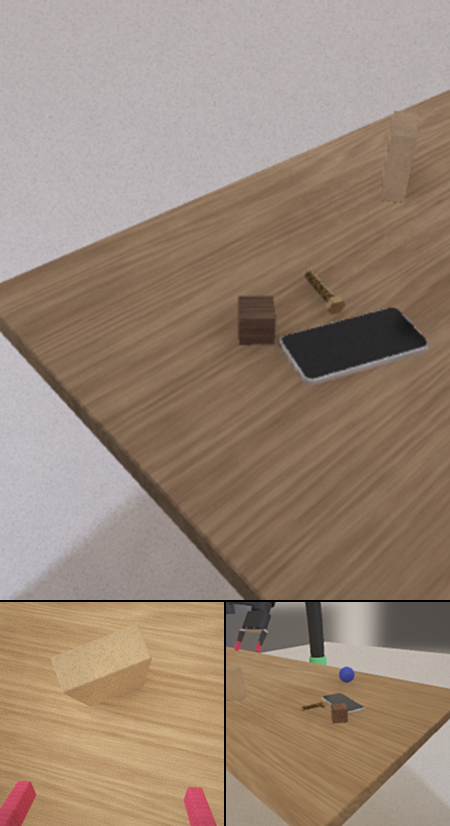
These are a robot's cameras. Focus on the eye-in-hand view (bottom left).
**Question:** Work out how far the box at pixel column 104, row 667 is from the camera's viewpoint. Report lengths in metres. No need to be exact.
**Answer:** 0.14

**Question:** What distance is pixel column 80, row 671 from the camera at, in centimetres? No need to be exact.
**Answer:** 15

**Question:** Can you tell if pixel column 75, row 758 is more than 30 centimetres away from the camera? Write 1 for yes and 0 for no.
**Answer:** 0

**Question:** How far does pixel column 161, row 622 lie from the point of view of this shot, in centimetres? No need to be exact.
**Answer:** 24

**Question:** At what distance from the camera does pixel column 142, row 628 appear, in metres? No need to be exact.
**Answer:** 0.24

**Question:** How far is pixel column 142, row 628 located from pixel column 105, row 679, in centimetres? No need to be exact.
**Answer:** 14

